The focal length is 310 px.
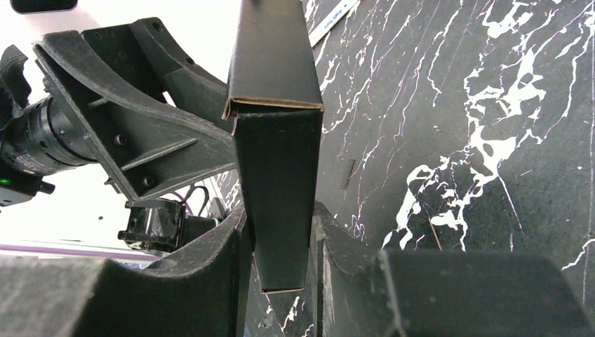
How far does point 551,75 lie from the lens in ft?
0.533

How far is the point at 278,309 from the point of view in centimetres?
33.1

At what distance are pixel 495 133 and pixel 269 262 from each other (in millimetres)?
152

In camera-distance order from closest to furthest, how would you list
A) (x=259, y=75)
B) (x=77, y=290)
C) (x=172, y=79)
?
(x=77, y=290)
(x=259, y=75)
(x=172, y=79)

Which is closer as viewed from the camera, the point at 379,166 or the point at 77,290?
the point at 77,290

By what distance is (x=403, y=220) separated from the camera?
22.2cm

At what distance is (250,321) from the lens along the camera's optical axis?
0.380 meters

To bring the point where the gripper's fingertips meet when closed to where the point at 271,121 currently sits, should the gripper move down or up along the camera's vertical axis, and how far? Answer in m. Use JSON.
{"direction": "up", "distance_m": 0.032}

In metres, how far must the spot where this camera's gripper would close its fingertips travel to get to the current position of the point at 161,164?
0.089

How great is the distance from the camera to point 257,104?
0.275 ft

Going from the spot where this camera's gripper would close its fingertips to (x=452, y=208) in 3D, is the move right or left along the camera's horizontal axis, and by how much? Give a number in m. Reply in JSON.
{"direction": "right", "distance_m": 0.106}

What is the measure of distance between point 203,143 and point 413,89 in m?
0.169

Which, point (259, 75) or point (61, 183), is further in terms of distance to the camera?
point (61, 183)

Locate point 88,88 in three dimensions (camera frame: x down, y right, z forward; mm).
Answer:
(-46, -118, 169)

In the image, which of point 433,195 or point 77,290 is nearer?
point 77,290

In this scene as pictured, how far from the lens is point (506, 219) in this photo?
164mm

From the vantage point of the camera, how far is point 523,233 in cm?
15.6

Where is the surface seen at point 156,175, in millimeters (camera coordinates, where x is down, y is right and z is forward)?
(3, -90, 192)

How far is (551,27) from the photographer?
0.551 ft

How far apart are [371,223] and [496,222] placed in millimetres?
95

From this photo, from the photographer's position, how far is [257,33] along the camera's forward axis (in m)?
0.108

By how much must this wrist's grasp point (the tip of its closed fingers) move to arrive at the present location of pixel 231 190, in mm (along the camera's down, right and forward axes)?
(18, -116, 415)

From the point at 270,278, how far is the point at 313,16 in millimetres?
393

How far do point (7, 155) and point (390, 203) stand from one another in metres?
0.288

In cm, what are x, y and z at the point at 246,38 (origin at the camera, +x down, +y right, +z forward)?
(-4.5, -1.8, 10.4)

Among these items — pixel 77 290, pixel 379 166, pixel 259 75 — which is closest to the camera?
pixel 77 290

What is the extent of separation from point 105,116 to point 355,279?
17.9 centimetres
